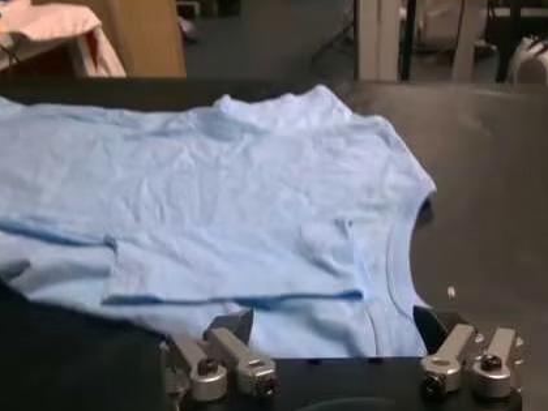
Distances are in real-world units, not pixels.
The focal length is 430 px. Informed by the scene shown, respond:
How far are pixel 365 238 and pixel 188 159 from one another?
0.21m

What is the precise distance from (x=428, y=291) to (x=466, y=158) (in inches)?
7.64

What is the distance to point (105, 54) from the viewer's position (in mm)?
1327

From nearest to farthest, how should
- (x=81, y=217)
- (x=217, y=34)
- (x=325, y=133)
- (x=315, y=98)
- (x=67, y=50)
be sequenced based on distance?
(x=81, y=217)
(x=325, y=133)
(x=315, y=98)
(x=67, y=50)
(x=217, y=34)

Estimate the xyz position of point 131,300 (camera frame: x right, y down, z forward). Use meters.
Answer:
(-0.094, 0.063, 0.293)

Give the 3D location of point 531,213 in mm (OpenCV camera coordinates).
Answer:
(217, 6, 341)

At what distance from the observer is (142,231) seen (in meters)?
0.35

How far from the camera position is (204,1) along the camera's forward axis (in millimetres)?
4631

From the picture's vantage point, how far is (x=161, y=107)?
57.8 cm

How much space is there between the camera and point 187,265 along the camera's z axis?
31.2 centimetres

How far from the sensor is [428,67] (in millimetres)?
2989

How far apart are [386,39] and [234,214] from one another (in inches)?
41.21

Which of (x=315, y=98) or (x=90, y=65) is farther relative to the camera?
(x=90, y=65)

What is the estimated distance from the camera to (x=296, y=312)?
0.893 feet

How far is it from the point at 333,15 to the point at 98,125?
4403 millimetres

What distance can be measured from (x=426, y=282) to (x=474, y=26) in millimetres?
1304

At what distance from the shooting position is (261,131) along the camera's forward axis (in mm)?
483

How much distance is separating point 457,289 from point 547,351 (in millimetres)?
65

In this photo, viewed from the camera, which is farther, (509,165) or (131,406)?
(509,165)

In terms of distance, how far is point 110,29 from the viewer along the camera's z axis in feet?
7.35

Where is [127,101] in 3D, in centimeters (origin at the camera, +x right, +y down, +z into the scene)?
(-19.6, -14.0, 60.3)

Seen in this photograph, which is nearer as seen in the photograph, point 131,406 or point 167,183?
point 131,406

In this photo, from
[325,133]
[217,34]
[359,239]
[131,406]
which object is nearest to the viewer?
[131,406]
